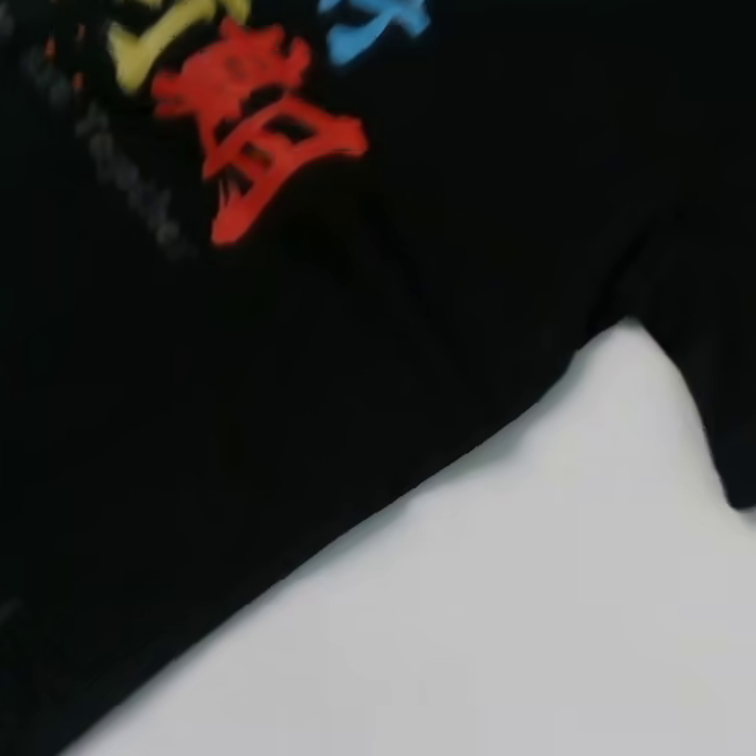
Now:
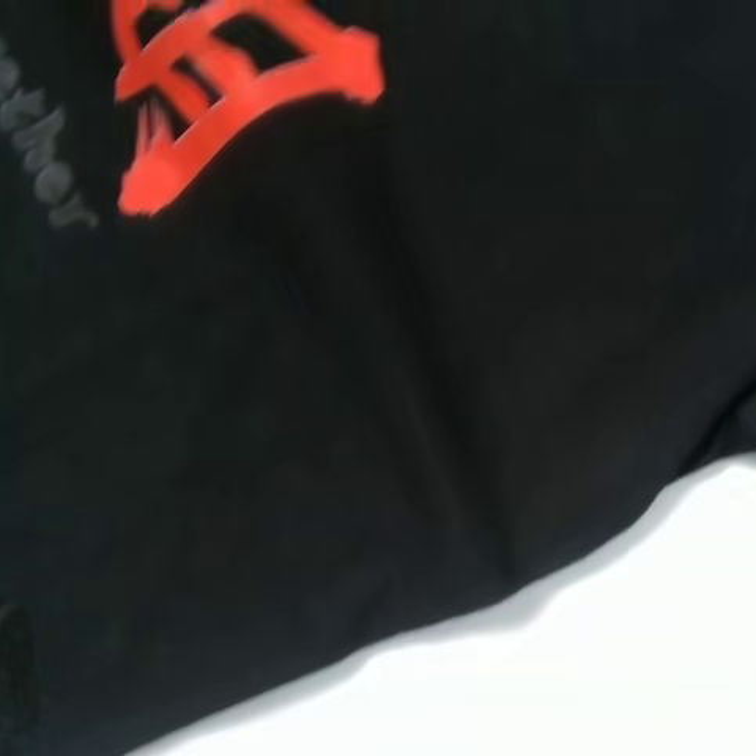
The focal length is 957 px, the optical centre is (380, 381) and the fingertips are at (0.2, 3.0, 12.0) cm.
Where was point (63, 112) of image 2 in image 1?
[170, 191]
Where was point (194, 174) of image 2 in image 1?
[257, 213]
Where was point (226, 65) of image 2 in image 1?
[271, 145]
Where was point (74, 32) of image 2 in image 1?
[174, 142]
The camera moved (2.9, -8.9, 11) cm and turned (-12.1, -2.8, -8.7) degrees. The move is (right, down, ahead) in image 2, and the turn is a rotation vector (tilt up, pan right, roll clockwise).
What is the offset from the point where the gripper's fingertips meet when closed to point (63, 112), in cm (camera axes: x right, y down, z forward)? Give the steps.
Same point in image 1: (170, 191)
Lens distortion: small
Corrected for the turn = (170, 191) rotated by (12.1, 2.8, 8.7) degrees = (254, -57)
Disparity in x = 254 - 63 = 191 px
Pixels from centre = 254 - 380 = -126 px
Depth = (focal length × move right - pixels from centre × move ahead) / disparity = (957 × 2.9 - (-126) × 11) / 191 = (2775.3 - (-1386)) / 191 = 4161.3 / 191 = 21.8 cm
Right of the camera = (x - centre x) × depth / focal length = (63 - 380) × 21.8 / 957 = -7.2 cm
Down from the camera = (y - centre y) × depth / focal length = (112 - 381) × 21.8 / 957 = -6.1 cm
Offset = (right, down, depth) - fingertips = (-7.2, -6.1, 21.8) - (0.2, 3.0, 12.0) = (-7.4, -9.1, 9.8) cm
If I closed now, would that point be between the fingertips? no
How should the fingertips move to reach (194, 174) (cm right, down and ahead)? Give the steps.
Same point in image 1: (257, 213)
Lens distortion: small
Corrected for the turn = (257, 213) rotated by (12.1, 2.8, 8.7) degrees = (342, -19)
Disparity in y = -19 - 174 = -193 px
Pixels from centre = -19 - 381 = -400 px
Depth = (focal length × move down - pixels from centre × move ahead) / disparity = (957 × (-8.9) - (-400) × 11) / (-193) = (-8517.3 - (-4400)) / (-193) = -4117.3 / (-193) = 21.3 cm
Right of the camera = (x - centre x) × depth / focal length = (194 - 380) × 21.3 / 957 = -4.1 cm
Down from the camera = (y - centre y) × depth / focal length = (174 - 381) × 21.3 / 957 = -4.6 cm
Offset = (right, down, depth) - fingertips = (-4.1, -4.6, 21.3) - (0.2, 3.0, 12.0) = (-4.3, -7.6, 9.3) cm
If I closed now, would that point be between the fingertips? no
